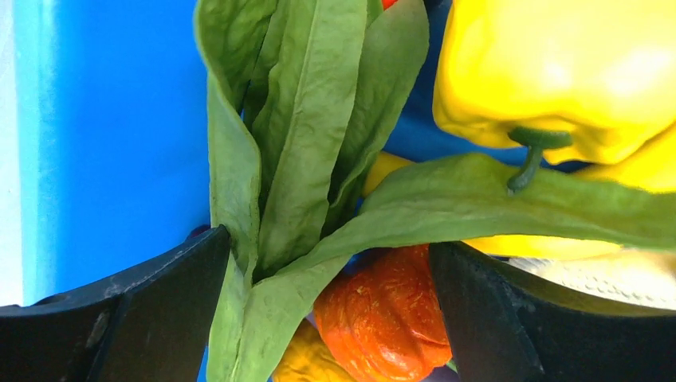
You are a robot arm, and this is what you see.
| depth of the spot at 274,71 (cm) | 11.5 |
| depth of the spot at 249,312 (cm) | 14.6 |
| depth of the spot at 155,29 (cm) | 10.0 |
| depth of the spot at 179,271 (cm) | 10.4 |
| depth of the spot at 624,122 (cm) | 8.9 |
| depth of the spot at 61,106 (cm) | 9.7 |
| camera range to the spot at 237,181 (cm) | 12.4 |
